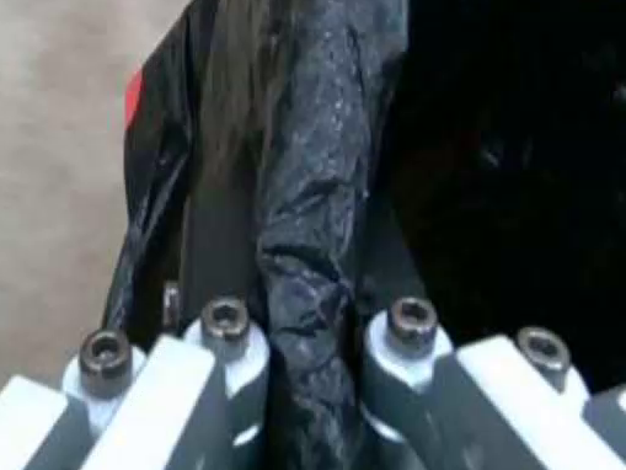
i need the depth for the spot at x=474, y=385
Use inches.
3.2 inches.

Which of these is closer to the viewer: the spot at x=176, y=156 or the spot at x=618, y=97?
The spot at x=176, y=156.

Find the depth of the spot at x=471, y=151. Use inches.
8.9 inches.

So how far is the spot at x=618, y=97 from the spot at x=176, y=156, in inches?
5.7 inches.

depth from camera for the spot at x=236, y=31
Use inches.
5.4 inches.

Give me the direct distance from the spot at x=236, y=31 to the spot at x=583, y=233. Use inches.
6.1 inches.

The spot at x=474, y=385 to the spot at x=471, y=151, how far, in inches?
6.0 inches.

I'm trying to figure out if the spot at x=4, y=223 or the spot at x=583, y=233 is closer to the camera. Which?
The spot at x=583, y=233.

